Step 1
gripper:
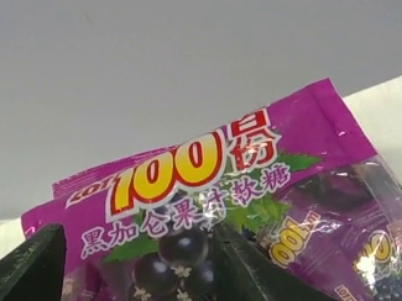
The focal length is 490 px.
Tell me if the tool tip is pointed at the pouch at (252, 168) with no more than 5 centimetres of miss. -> yes
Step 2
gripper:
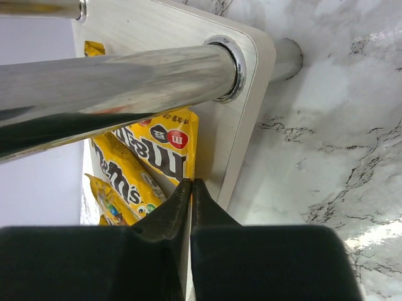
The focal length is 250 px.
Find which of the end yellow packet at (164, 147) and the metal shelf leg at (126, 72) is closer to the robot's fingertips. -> the end yellow packet
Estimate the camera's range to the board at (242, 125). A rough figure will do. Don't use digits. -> twelve centimetres
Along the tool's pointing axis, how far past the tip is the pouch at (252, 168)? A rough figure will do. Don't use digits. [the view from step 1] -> two centimetres
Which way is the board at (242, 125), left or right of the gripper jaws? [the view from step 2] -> right
